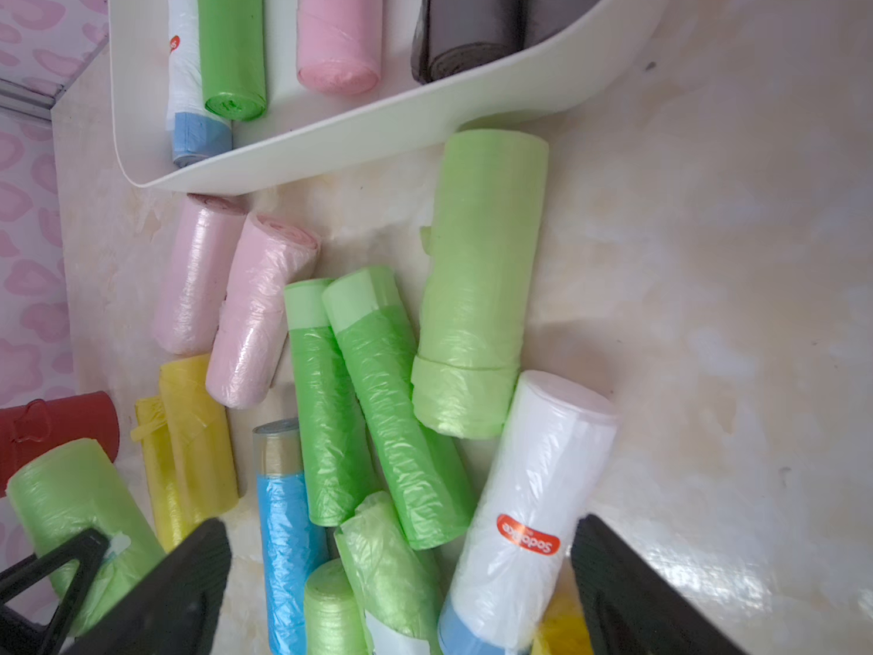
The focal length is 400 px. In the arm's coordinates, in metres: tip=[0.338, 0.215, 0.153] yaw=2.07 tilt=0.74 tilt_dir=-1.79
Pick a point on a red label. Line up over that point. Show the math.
Red label: pixel (521, 536)
Spot straight below the gripper: (523, 437)
Error right in the picture ≈ -0.001 m
Error up in the picture ≈ -0.043 m
Picture right, in the arm's axes = (cos(yaw), sin(yaw)) = (cos(2.07), sin(2.07)) = (-0.479, 0.878)
Picture up, in the arm's axes = (-sin(yaw), cos(yaw)) = (-0.878, -0.479)
Move = error right × picture right + error up × picture up = -0.001 × (-0.479, 0.878) + (-0.043) × (-0.878, -0.479) = (0.038, 0.020) m
Goal = tip + move = (0.338, 0.215) + (0.038, 0.020) = (0.376, 0.235) m
Length of the move = √(0.038² + 0.020²) = 0.043 m
Lined up before moving (within 0.02 m)? 0.043 ≥ 0.02, so no
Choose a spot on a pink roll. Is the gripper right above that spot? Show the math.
Pink roll: pixel (275, 257)
Spot straight below the gripper: (523, 437)
Error right in the picture ≈ -0.160 m
Error up in the picture ≈ 0.085 m
Picture right, in the arm's axes = (cos(yaw), sin(yaw)) = (cos(2.07), sin(2.07)) = (-0.479, 0.878)
Picture up, in the arm's axes = (-sin(yaw), cos(yaw)) = (-0.878, -0.479)
Move = error right × picture right + error up × picture up = -0.160 × (-0.479, 0.878) + 0.085 × (-0.878, -0.479) = (0.002, -0.181) m
Goal = tip + move = (0.338, 0.215) + (0.002, -0.181) = (0.340, 0.034) m
Length of the move = √(0.002² + (-0.181)²) = 0.181 m
Lined up (within 0.02 m)? 0.181 ≥ 0.02, so no
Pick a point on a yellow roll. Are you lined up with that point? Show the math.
Yellow roll: pixel (200, 448)
Spot straight below the gripper: (523, 437)
Error right in the picture ≈ -0.268 m
Error up in the picture ≈ -0.055 m
Picture right, in the arm's axes = (cos(yaw), sin(yaw)) = (cos(2.07), sin(2.07)) = (-0.479, 0.878)
Picture up, in the arm's axes = (-sin(yaw), cos(yaw)) = (-0.878, -0.479)
Move = error right × picture right + error up × picture up = -0.268 × (-0.479, 0.878) + (-0.055) × (-0.878, -0.479) = (0.177, -0.209) m
Goal = tip + move = (0.338, 0.215) + (0.177, -0.209) = (0.515, 0.006) m
Length of the move = √(0.177² + (-0.209)²) = 0.274 m
Lined up (within 0.02 m)? 0.274 ≥ 0.02, so no
